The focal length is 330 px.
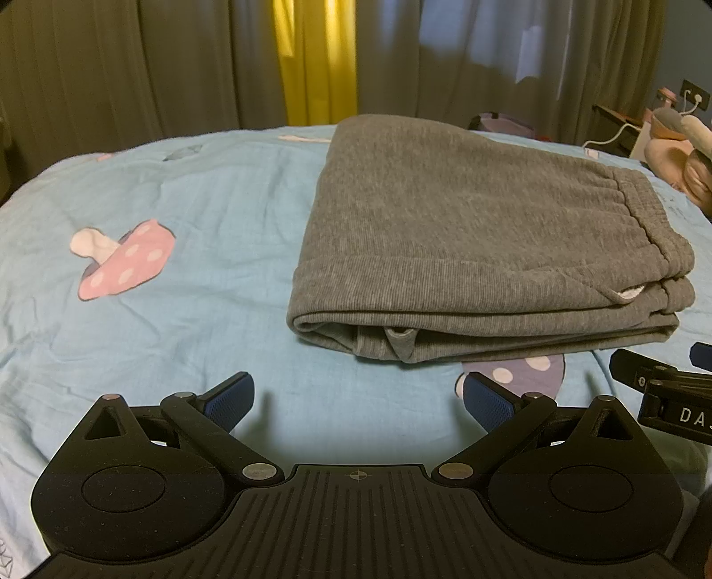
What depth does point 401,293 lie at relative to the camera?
164 mm

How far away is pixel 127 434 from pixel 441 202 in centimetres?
20.9

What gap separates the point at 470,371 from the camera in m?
0.19

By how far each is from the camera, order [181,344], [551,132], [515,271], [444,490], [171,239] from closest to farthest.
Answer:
[444,490], [515,271], [181,344], [171,239], [551,132]

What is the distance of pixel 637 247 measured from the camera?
16.7 centimetres

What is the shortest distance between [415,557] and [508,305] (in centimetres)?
14.2

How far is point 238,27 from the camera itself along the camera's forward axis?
2.570 feet

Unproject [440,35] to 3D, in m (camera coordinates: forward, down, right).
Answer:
(0.867, -0.868, 0.274)

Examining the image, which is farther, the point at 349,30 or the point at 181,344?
the point at 349,30

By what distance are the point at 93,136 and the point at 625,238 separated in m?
1.48

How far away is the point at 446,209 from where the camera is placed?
20.9 cm

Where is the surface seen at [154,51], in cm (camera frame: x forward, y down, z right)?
(74.3, -80.6, -68.5)

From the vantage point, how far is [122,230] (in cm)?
27.4

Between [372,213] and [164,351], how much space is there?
0.16m

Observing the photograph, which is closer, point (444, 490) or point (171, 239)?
point (444, 490)

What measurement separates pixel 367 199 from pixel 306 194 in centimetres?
12.0

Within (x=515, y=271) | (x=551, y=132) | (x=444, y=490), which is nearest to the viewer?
(x=444, y=490)

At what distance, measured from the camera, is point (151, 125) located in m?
0.91

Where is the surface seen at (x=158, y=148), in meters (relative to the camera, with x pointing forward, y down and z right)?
(0.432, -0.230, -0.320)

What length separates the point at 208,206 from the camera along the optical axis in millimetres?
294

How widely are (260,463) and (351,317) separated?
0.350 ft

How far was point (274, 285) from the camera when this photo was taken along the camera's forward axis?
0.23 metres

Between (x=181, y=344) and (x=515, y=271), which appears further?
(x=181, y=344)
